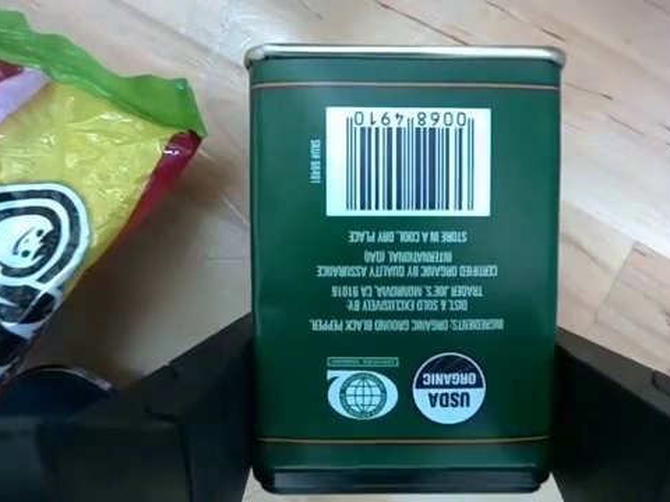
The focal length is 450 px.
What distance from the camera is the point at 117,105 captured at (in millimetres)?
89

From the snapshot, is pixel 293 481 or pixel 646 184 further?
pixel 646 184

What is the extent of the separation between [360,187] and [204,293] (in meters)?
0.055

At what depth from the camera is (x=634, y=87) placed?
11.0 centimetres

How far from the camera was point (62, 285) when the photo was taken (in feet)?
0.261

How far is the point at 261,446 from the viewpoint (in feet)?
0.270

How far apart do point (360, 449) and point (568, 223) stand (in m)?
0.076

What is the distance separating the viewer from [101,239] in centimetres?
8.2

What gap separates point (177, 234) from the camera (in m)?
0.112

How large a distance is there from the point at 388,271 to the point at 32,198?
0.212ft

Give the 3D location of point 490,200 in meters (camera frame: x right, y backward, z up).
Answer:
(0.027, -0.078, 0.009)

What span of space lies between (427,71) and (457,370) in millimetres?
52

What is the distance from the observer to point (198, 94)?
0.111m

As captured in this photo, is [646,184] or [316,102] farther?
[646,184]

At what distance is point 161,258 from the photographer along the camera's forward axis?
0.370 ft

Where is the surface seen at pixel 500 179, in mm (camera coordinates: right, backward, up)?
(29, -78, 13)
